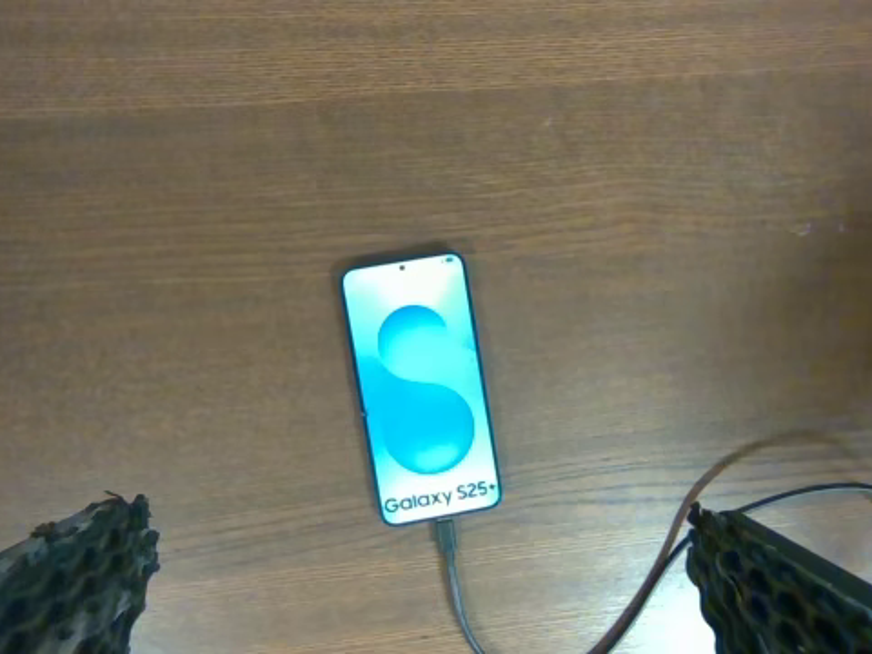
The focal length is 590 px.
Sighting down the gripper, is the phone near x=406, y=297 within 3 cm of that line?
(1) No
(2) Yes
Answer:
(1)
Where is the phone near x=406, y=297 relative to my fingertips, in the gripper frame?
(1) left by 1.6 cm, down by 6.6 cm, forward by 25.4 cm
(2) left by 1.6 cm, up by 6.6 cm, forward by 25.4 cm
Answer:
(1)
